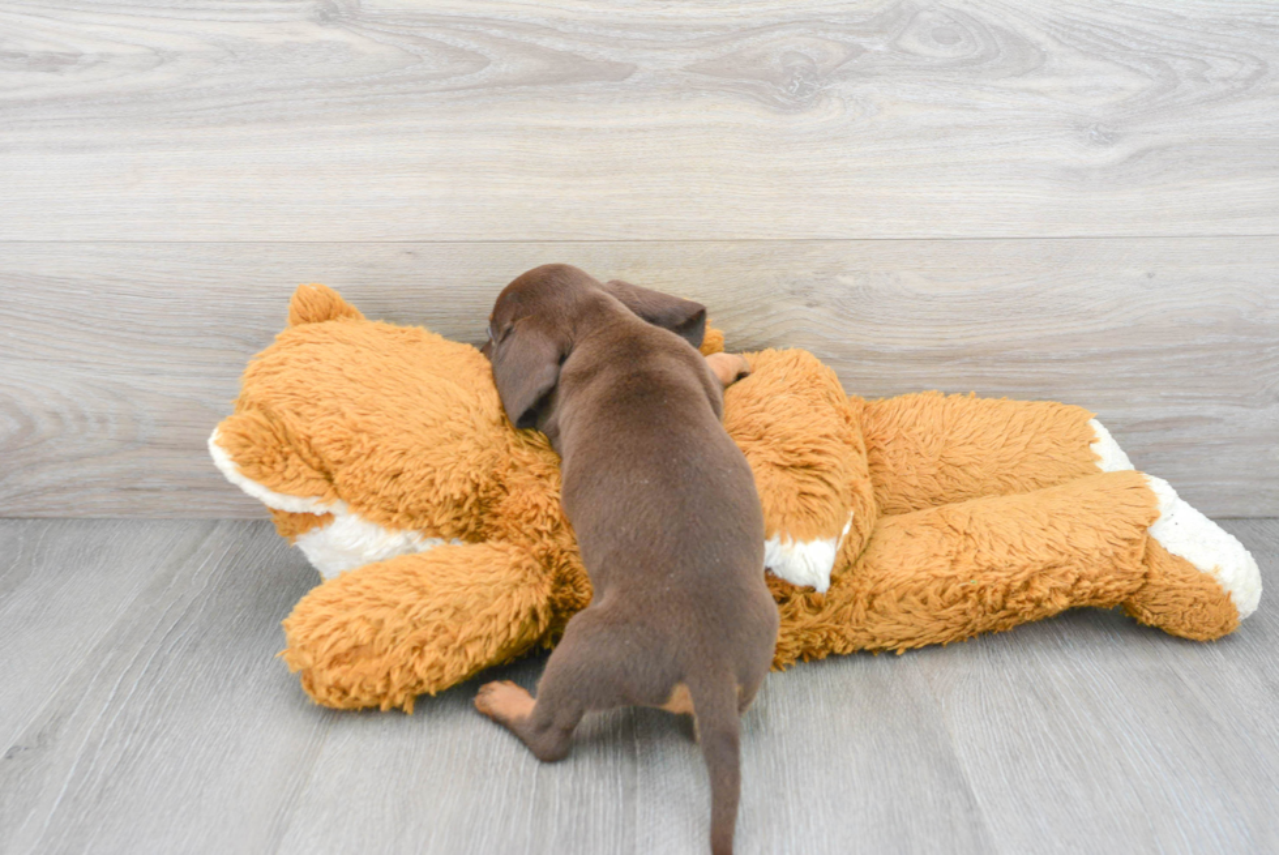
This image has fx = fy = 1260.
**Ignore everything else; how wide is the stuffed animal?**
Approx. 20.9 cm

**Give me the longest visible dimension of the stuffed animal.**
Approx. 64.0 cm

